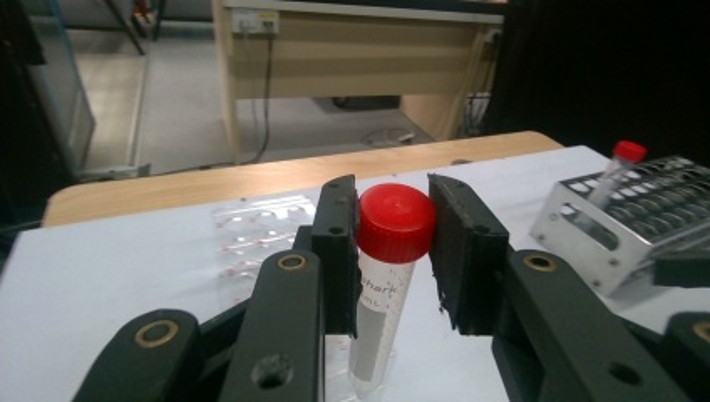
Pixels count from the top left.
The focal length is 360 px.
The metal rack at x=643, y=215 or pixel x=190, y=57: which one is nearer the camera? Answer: The metal rack at x=643, y=215.
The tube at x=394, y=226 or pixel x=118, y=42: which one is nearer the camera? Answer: The tube at x=394, y=226.
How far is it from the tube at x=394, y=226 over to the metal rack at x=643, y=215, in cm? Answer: 36.9 centimeters.
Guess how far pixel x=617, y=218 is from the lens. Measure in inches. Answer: 13.3 inches.
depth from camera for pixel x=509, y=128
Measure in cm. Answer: 154.1 centimeters.
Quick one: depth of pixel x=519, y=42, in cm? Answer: 139.4 centimeters.
